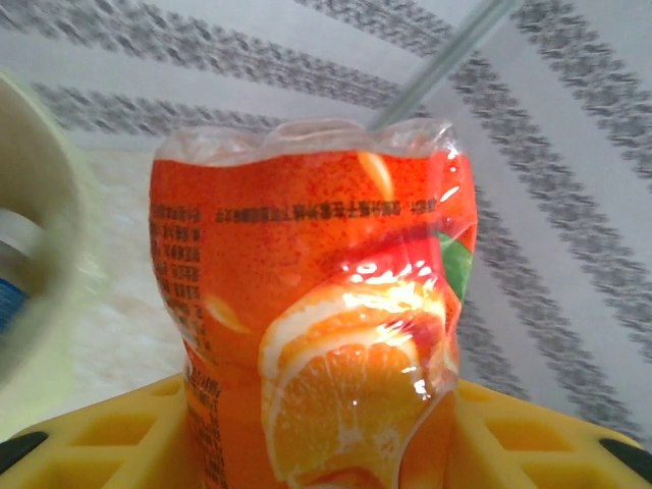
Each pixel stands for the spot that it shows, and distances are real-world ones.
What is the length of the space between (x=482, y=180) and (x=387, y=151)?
0.74 metres

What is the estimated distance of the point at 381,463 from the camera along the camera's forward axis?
0.206 ft

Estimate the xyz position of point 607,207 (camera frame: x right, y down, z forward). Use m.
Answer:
(0.441, -0.062, 0.606)

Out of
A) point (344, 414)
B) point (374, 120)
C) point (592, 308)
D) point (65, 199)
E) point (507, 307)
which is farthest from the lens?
point (374, 120)

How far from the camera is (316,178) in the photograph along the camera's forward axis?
61mm

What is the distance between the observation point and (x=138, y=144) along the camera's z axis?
2.024 feet

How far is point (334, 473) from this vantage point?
0.201ft

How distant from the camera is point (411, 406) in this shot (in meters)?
0.06

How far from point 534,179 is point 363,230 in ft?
2.36

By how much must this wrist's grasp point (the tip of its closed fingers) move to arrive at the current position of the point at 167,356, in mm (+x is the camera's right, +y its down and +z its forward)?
(-189, 100, 401)

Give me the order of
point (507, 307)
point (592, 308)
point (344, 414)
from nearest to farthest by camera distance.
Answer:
point (344, 414) < point (592, 308) < point (507, 307)

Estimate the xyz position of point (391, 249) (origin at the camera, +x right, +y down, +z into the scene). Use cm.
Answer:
(1.1, 0.0, 6.4)

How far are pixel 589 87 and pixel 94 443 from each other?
2.472ft

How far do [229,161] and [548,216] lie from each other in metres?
0.72

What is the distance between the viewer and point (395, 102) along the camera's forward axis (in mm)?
818

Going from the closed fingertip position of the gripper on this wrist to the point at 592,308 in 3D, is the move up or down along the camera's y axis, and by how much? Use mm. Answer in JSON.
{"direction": "down", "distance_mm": 62}

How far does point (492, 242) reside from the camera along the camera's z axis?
738 mm

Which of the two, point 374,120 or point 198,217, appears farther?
point 374,120

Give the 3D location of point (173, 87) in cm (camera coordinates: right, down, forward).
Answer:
(-20.3, -22.4, 55.4)

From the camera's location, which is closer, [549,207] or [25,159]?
[25,159]

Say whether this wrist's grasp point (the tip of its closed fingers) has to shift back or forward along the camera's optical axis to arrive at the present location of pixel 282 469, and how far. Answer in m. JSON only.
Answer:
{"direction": "back", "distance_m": 0.033}

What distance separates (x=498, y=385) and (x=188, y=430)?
81.0cm

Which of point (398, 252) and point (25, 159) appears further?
point (25, 159)

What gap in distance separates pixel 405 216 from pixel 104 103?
580 millimetres

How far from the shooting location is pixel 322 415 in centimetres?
6.0

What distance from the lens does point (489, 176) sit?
72.8 cm

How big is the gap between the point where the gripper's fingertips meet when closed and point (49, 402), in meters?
0.43
